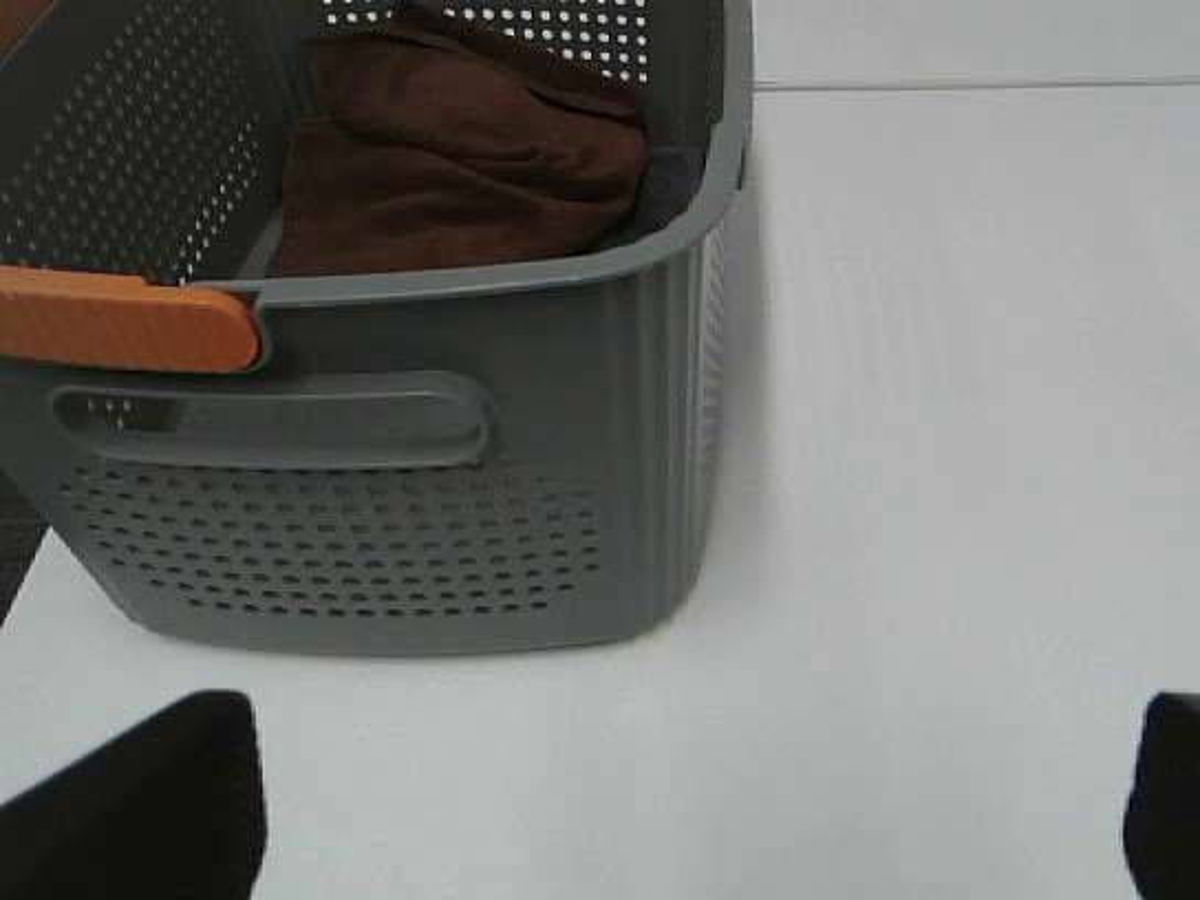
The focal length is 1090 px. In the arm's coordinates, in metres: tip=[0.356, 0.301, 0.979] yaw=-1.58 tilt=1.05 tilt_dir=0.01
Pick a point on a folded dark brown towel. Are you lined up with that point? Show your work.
Folded dark brown towel: pixel (462, 155)
Going straight down, the gripper lands: below the picture
Offset right in the picture ≈ -0.109 m
Offset up in the picture ≈ 0.366 m
Picture right, in the arm's axes = (cos(yaw), sin(yaw)) = (cos(-1.58), sin(-1.58)) = (-0.009, -1.000)
Picture up, in the arm's axes = (-sin(yaw), cos(yaw)) = (1.000, -0.009)
Move = offset right · picture right + offset up · picture up = -0.109 · (-0.009, -1.000) + 0.366 · (1.000, -0.009) = (0.367, 0.106) m
New position = tip + move = (0.356, 0.301) + (0.367, 0.106) = (0.723, 0.407) m
Distance to move = √(0.367² + 0.106²) = 0.382 m
Lined up (within 0.02 m)? 0.382 ≥ 0.02, so no
